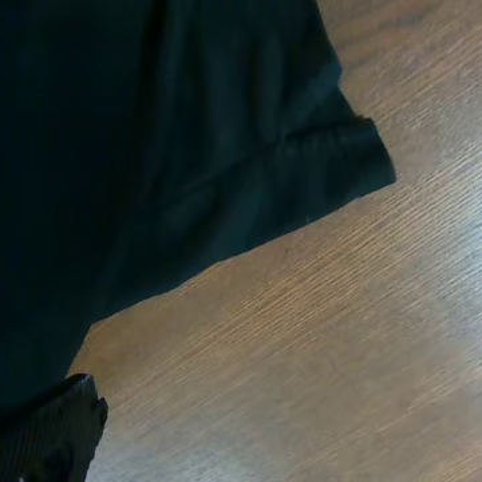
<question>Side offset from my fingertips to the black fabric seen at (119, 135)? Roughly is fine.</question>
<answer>About 10 cm to the left, I think.</answer>
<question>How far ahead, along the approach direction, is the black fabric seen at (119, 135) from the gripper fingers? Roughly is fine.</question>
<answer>16 cm more.</answer>
